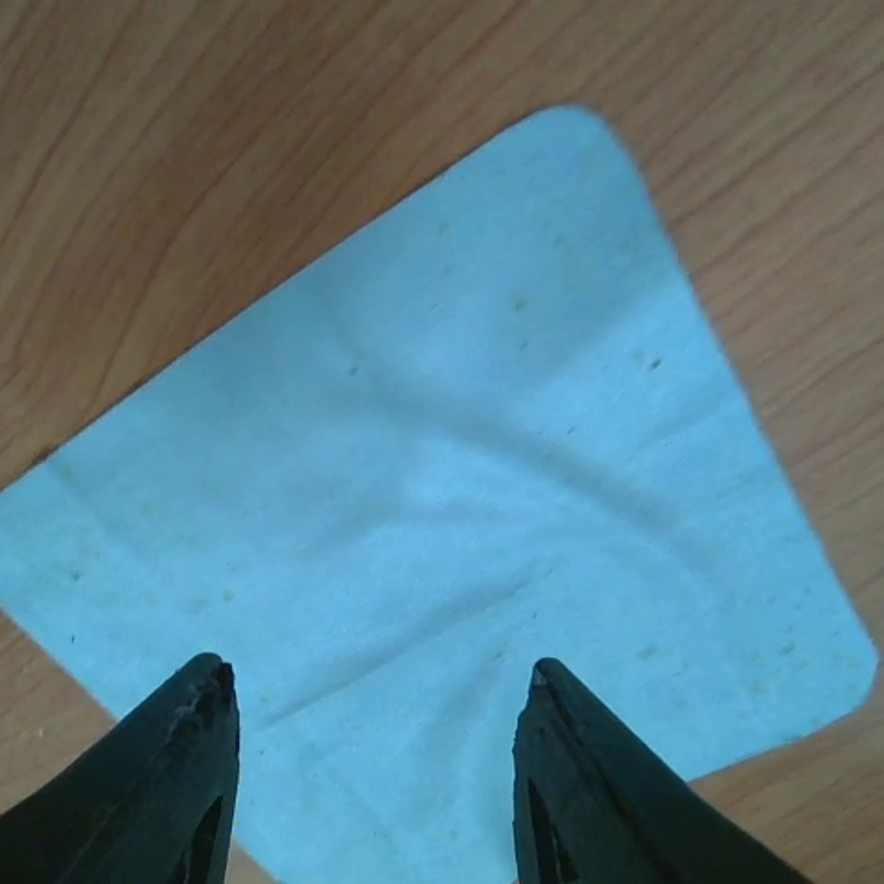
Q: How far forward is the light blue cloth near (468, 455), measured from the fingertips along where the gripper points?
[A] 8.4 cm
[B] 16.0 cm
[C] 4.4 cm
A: [C] 4.4 cm
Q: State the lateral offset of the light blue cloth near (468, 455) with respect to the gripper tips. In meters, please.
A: Right by 0.016 m.
